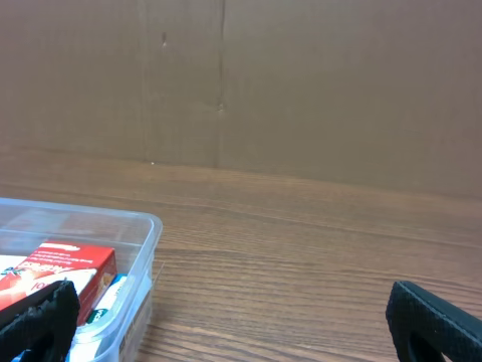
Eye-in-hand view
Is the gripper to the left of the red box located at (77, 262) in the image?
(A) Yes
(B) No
B
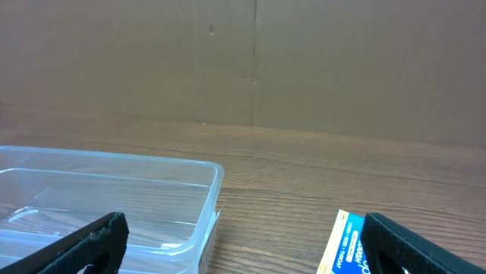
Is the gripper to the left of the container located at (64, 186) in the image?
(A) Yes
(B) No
B
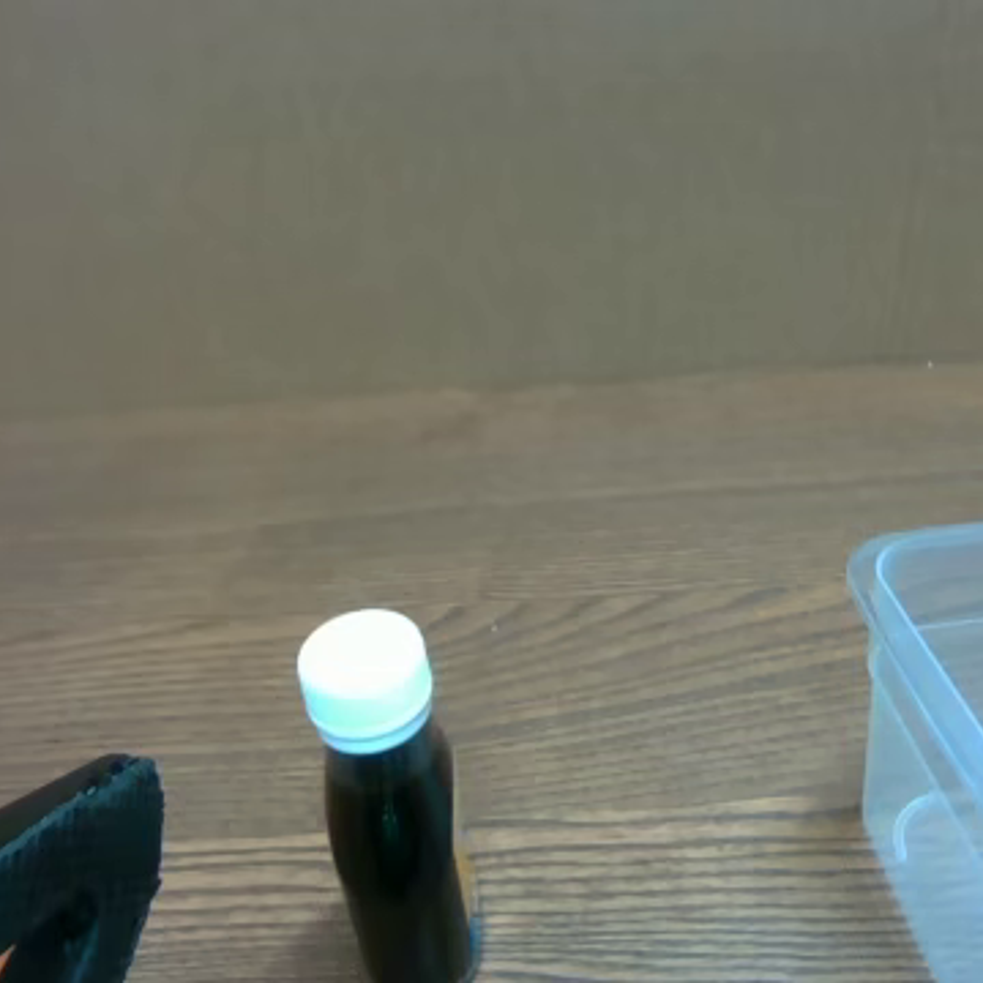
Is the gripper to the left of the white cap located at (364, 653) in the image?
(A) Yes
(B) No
B
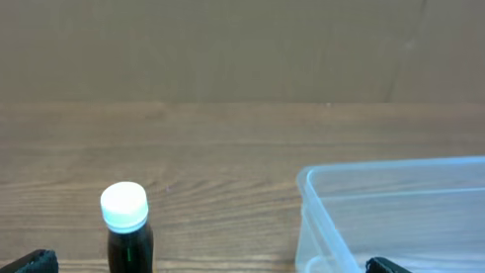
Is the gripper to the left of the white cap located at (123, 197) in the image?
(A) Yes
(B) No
B
